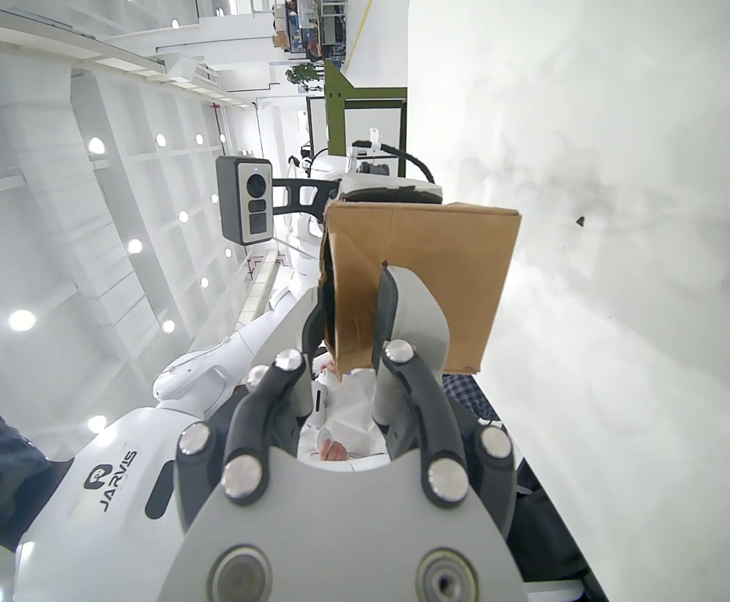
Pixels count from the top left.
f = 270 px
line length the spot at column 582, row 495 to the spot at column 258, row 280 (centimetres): 677
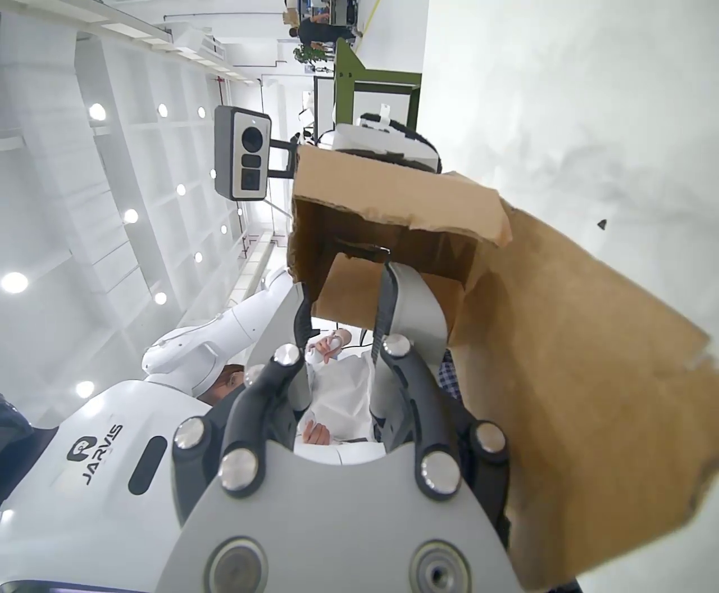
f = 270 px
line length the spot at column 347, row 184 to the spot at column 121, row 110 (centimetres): 501
